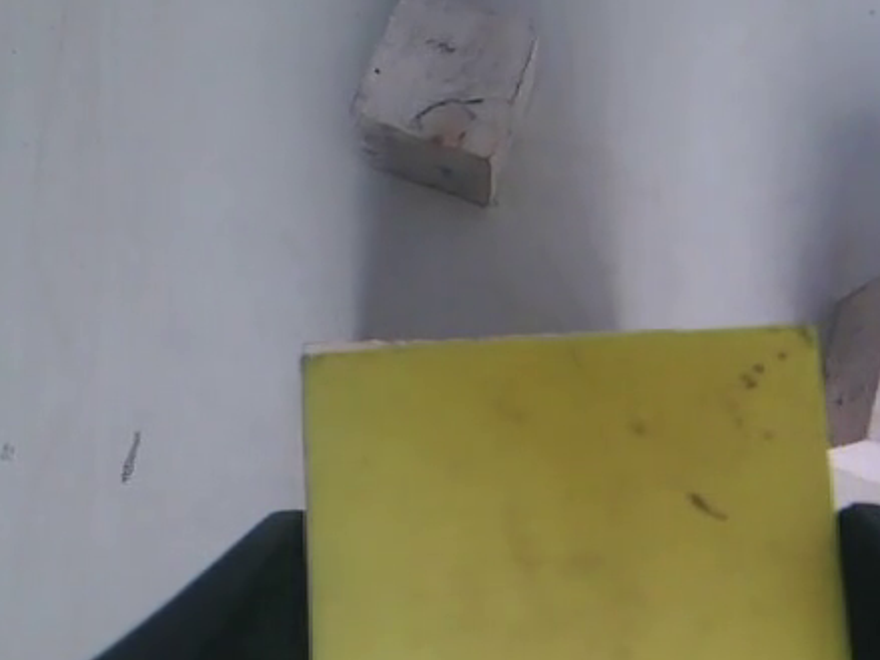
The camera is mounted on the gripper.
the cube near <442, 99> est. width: 4.1 centimeters.
